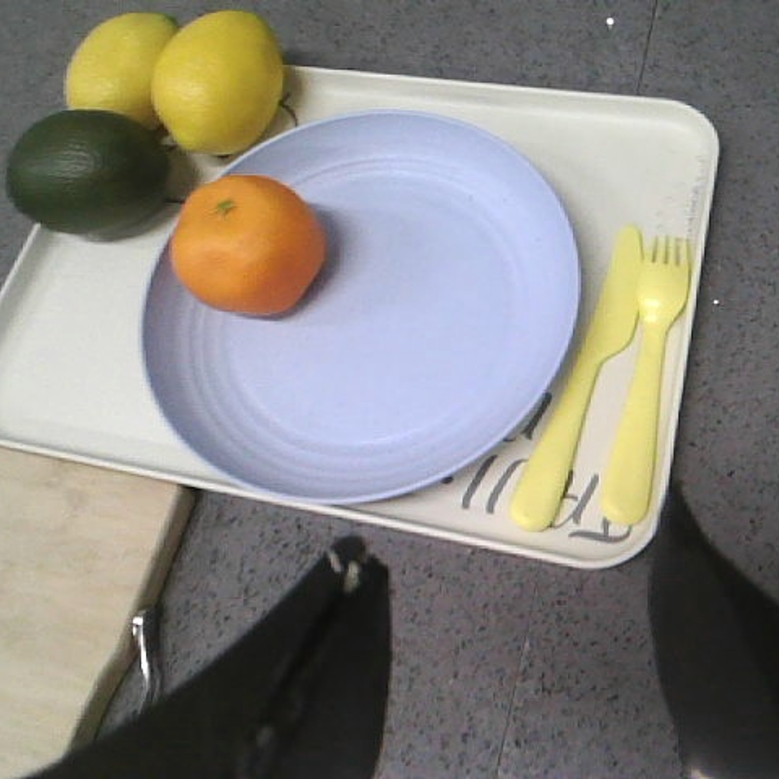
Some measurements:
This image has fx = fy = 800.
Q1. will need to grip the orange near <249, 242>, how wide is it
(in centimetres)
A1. Approximately 7.1 cm.

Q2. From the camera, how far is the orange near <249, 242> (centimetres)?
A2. Approximately 38.2 cm.

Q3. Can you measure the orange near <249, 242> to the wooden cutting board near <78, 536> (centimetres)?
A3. Approximately 16.2 cm.

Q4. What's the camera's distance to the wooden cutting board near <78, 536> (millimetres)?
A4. Approximately 383 mm.

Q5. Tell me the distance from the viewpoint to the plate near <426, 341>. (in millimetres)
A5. Approximately 417 mm.

